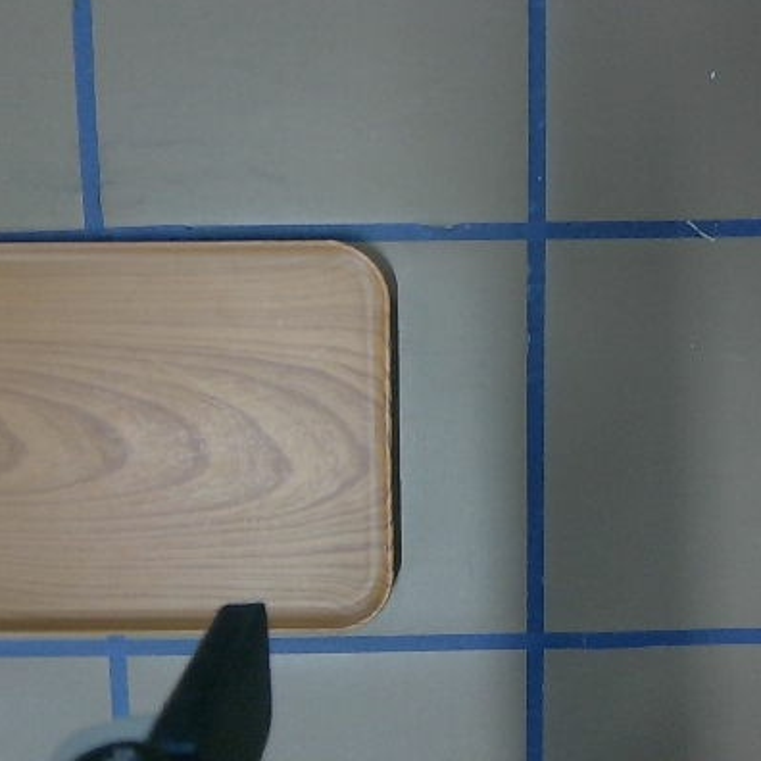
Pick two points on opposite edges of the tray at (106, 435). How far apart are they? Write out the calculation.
Actual span ≈ 22.2 cm
Edge pixels: (117, 245), (119, 629)
Span in the image = √((119 − 117)² + (629 − 245)²) = 384 px
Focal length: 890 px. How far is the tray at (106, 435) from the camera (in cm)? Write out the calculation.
Distance = focal length × actual span / span in the image = 890 × 22.2 / 384 = 51.5 cm
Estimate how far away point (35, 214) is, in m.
0.488
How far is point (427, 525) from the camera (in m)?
0.512
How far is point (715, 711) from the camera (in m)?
0.529
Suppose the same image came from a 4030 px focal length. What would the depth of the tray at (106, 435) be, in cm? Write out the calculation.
Distance = focal length × actual span / span in the image = 4030 × 22.2 / 384 = 233.0 cm
